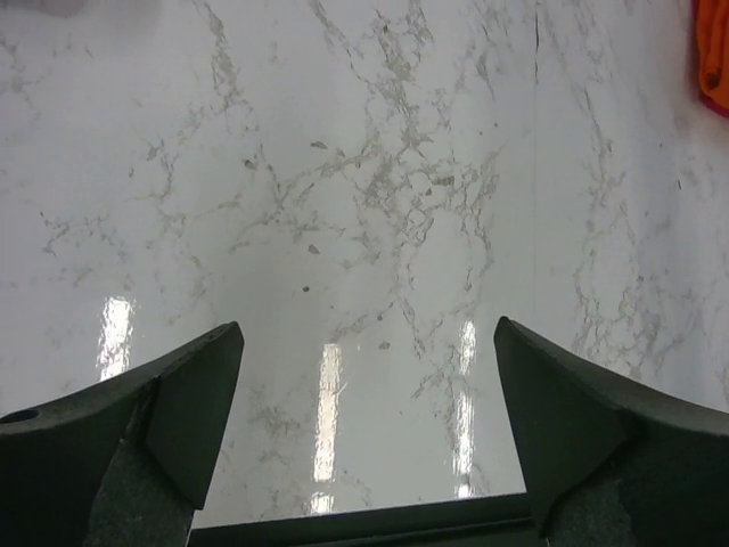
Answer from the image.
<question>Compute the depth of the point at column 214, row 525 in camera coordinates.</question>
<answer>Seen from the camera, the point at column 214, row 525 lies at a depth of 331 mm.</answer>
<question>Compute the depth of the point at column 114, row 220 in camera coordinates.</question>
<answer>Seen from the camera, the point at column 114, row 220 lies at a depth of 321 mm.</answer>
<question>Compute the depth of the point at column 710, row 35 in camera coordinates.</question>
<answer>Seen from the camera, the point at column 710, row 35 lies at a depth of 567 mm.</answer>
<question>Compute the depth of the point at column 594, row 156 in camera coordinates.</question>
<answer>Seen from the camera, the point at column 594, row 156 lies at a depth of 513 mm.</answer>
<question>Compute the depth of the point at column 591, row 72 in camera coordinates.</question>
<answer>Seen from the camera, the point at column 591, row 72 lies at a depth of 523 mm.</answer>
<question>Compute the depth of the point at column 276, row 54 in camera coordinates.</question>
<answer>Seen from the camera, the point at column 276, row 54 lies at a depth of 378 mm.</answer>
